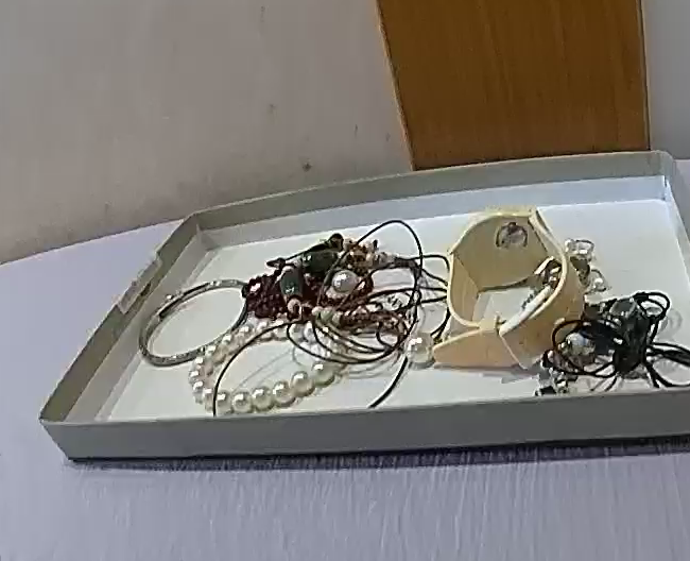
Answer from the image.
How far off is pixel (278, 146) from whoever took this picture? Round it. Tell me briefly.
Close to 50 cm.

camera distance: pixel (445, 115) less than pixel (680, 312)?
No.

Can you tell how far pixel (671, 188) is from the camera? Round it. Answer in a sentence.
I'd estimate 32 cm.

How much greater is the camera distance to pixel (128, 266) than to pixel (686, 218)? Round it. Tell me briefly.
Around 19 cm deeper.

